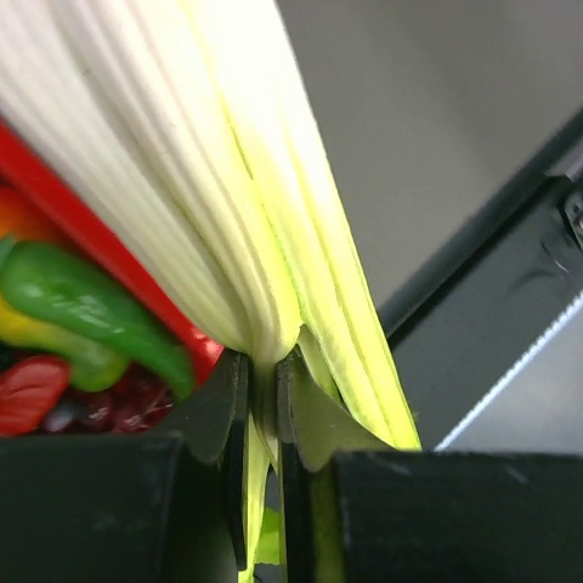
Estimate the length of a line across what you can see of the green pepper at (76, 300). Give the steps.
Physical size ≈ 3.0 cm
Edges: (62, 327), (95, 267)
Apparent size = √((95 − 62)² + (327 − 267)²) = 68 px
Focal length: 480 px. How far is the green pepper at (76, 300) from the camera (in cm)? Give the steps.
Depth = focal length × physical size ÷ apparent size = 480 × 3.0 ÷ 68 = 21.2 cm
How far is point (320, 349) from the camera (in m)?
0.128
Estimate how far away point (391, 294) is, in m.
0.381
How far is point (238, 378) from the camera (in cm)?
11.3
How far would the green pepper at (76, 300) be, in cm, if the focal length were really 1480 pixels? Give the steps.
Depth = focal length × physical size ÷ apparent size = 1480 × 3.0 ÷ 68 = 65.3 cm
